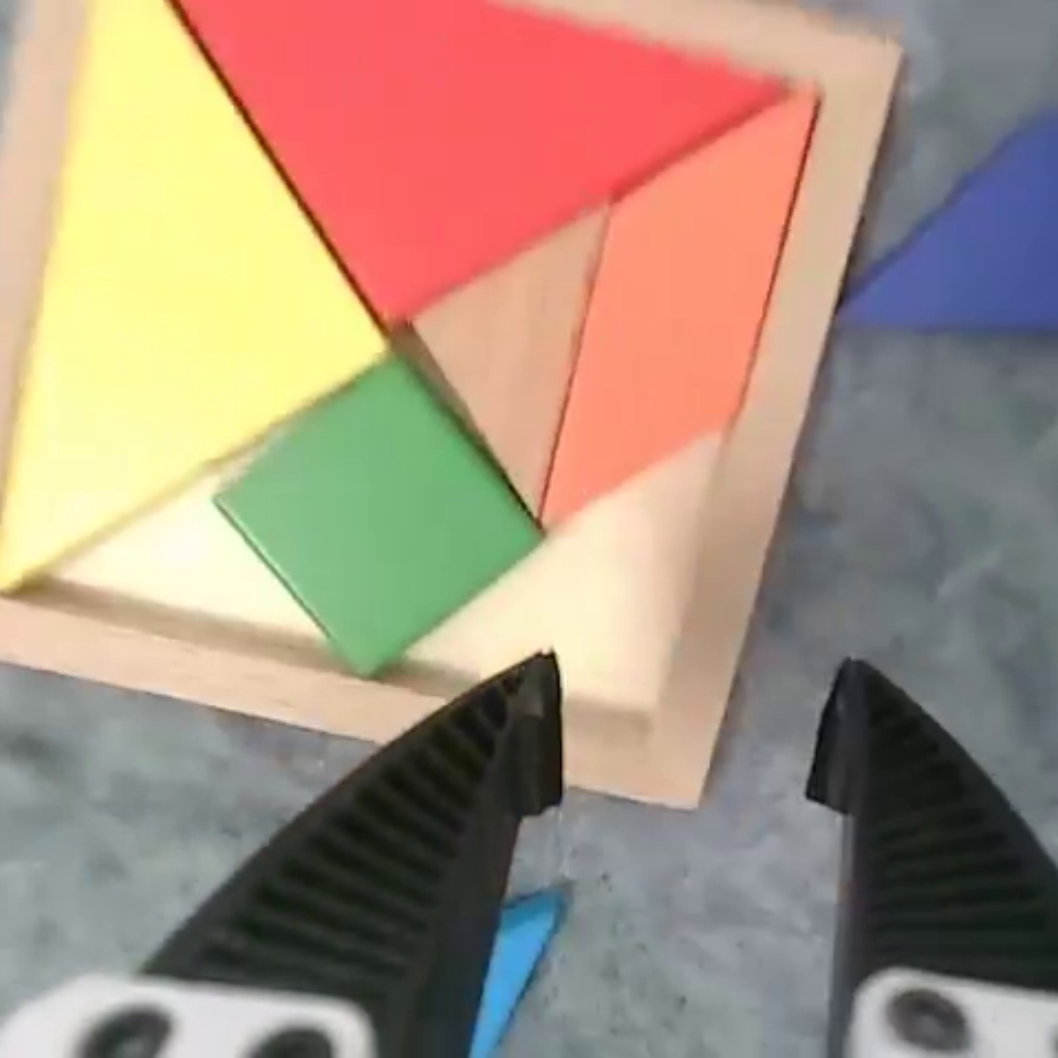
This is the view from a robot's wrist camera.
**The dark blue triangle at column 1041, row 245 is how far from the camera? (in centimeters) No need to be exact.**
Estimated at 15 centimeters.

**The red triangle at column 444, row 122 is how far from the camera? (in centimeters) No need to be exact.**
Estimated at 15 centimeters.

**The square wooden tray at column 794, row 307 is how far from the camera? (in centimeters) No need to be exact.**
Estimated at 15 centimeters.

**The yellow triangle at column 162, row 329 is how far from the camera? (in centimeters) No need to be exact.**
Estimated at 15 centimeters.

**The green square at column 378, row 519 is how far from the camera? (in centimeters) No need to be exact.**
Estimated at 15 centimeters.

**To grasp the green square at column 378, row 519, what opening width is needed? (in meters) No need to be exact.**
I'd say 0.04 meters.

